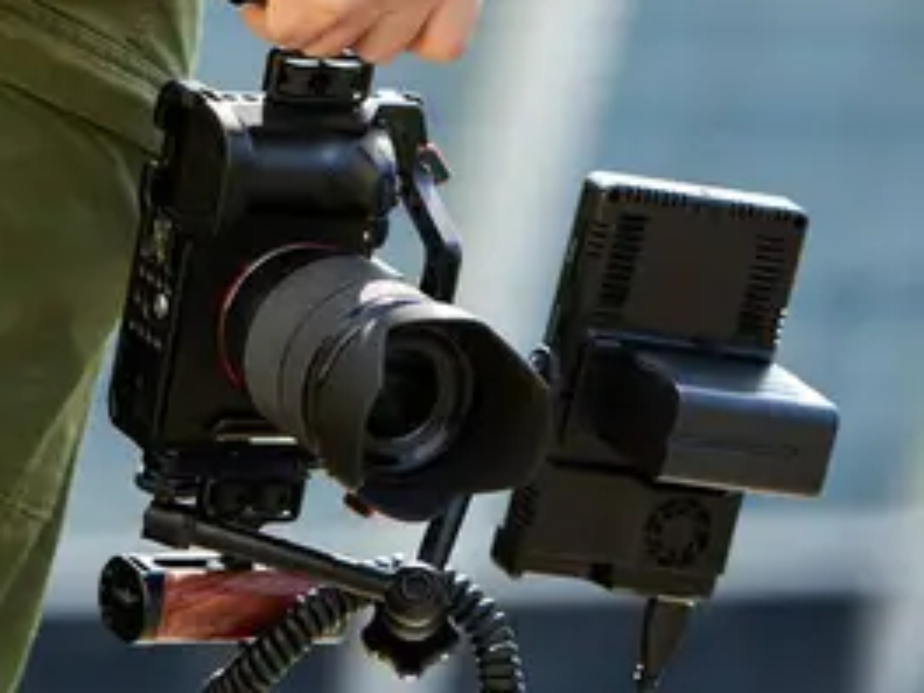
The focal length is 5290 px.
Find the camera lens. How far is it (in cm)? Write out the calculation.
Location: (383, 383)
Endpoints: (236, 292), (533, 474)
Apparent size = √((533 − 236)² + (474 − 292)²) = 348 px
True size ≈ 11.9 cm
Distance = focal length × true size ÷ apparent size = 5290 × 11.9 ÷ 348 = 180.9 cm
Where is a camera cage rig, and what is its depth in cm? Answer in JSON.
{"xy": [337, 589], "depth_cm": 186.9}
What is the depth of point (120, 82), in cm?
182.6
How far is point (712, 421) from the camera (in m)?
1.932
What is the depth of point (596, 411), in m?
1.961
